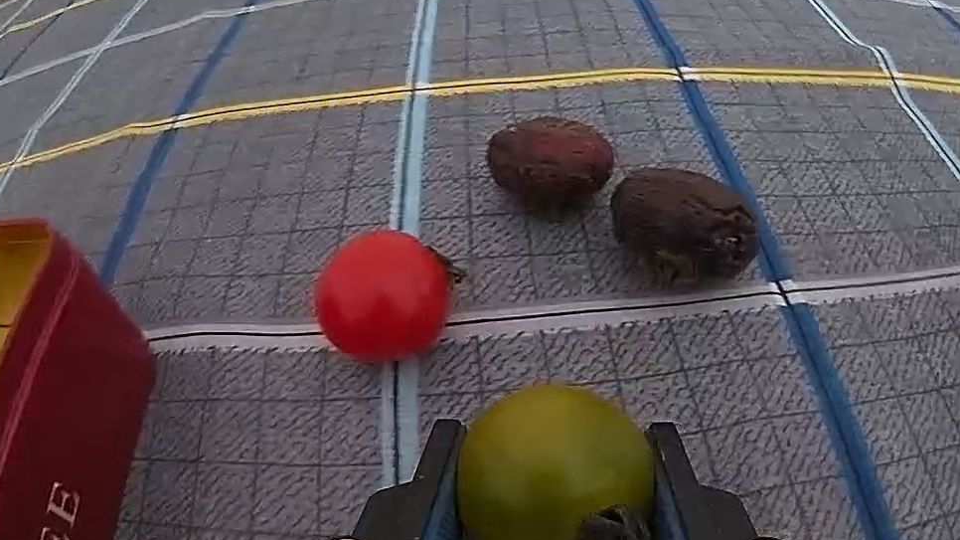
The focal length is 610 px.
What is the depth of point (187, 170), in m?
0.19
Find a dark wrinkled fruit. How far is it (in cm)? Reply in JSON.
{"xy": [689, 227], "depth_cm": 13.8}
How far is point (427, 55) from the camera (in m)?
0.24
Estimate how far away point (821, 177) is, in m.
0.19
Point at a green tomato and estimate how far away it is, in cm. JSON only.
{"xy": [557, 468], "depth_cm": 9.3}
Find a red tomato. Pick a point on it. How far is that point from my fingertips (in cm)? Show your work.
Where the fingertips would meet: at (549, 437), depth ≈ 13.1 cm
Red tomato: at (386, 284), depth ≈ 13.0 cm
Forward = object depth - fingertip depth = 13.0 - 13.1 = -0.1 cm
Right of the fingertips ≈ -3.6 cm
Down from the fingertips ≈ -3.3 cm
Total distance = √(forward² + right² + down²) = √((-0.1)² + (-3.6)² + (-3.3)²) = 4.9 cm
